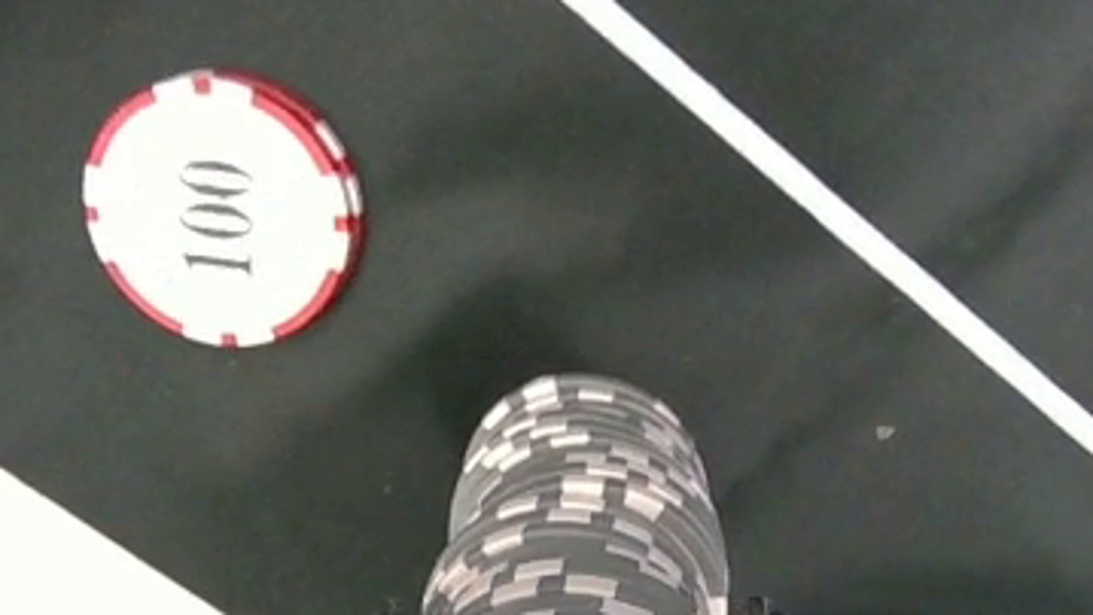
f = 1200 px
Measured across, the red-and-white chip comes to 1.6 inches.
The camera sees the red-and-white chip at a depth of 6.9 inches.
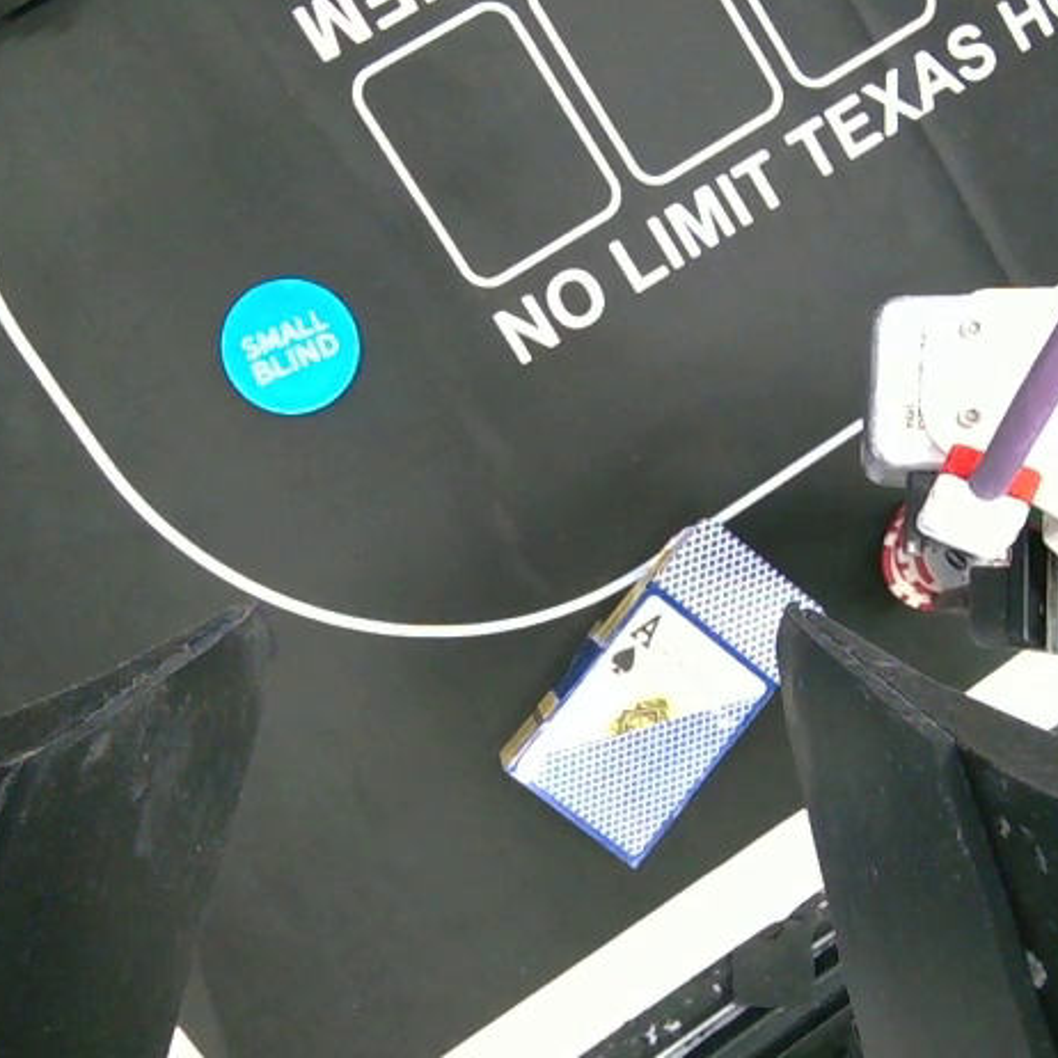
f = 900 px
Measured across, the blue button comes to 2.0 inches.
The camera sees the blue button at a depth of 13.1 inches.
